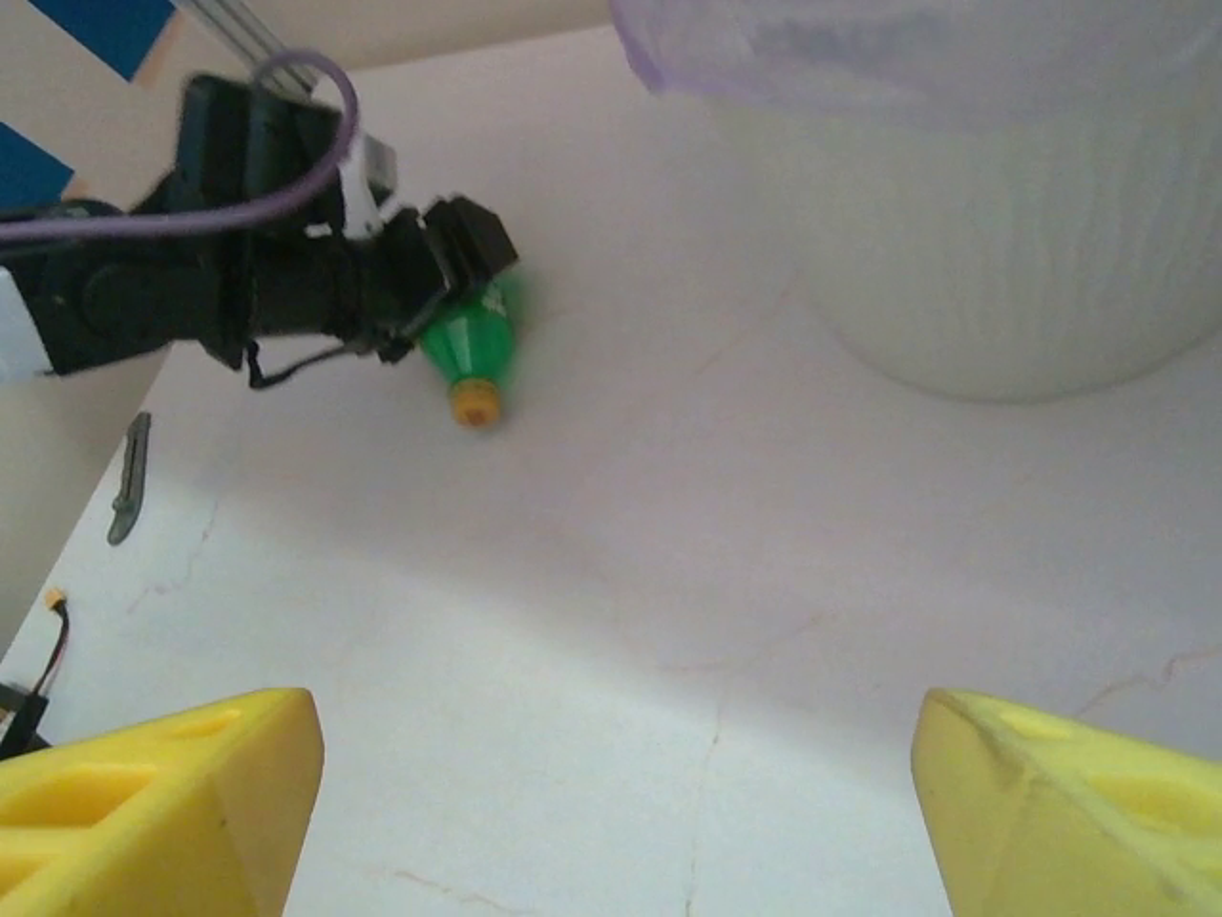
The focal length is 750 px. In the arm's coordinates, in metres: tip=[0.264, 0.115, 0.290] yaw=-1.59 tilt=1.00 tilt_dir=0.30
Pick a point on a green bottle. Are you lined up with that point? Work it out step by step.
Green bottle: pixel (468, 352)
Where the gripper would land if lowered straight down: (896, 801)
Offset right in the image ~ -0.215 m
Offset up in the image ~ 0.263 m
Image right, in the arm's axes = (cos(yaw), sin(yaw)) = (cos(-1.59), sin(-1.59)) = (-0.019, -1.000)
Image up, in the arm's axes = (-sin(yaw), cos(yaw)) = (1.000, -0.019)
Move = offset right * image right + offset up * image up = -0.215 * (-0.019, -1.000) + 0.263 * (1.000, -0.019) = (0.267, 0.210) m
New position = tip + move = (0.264, 0.115) + (0.267, 0.210) = (0.531, 0.325) m
Distance to move = sqrt(0.267**2 + 0.210**2) = 0.340 m
Lined up (within 0.02 m)? 0.340 >= 0.02, so no
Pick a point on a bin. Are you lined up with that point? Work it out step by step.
Bin: pixel (993, 268)
Where the gripper would land if lowered straight down: (896, 801)
Offset right in the image ~ 0.072 m
Offset up in the image ~ 0.163 m
Image right, in the arm's axes = (cos(yaw), sin(yaw)) = (cos(-1.59), sin(-1.59)) = (-0.019, -1.000)
Image up, in the arm's axes = (-sin(yaw), cos(yaw)) = (1.000, -0.019)
Move = offset right * image right + offset up * image up = 0.072 * (-0.019, -1.000) + 0.163 * (1.000, -0.019) = (0.162, -0.075) m
New position = tip + move = (0.264, 0.115) + (0.162, -0.075) = (0.426, 0.040) m
Distance to move = sqrt(0.162**2 + (-0.075)**2) = 0.179 m
Lined up (within 0.02 m)? 0.179 >= 0.02, so no
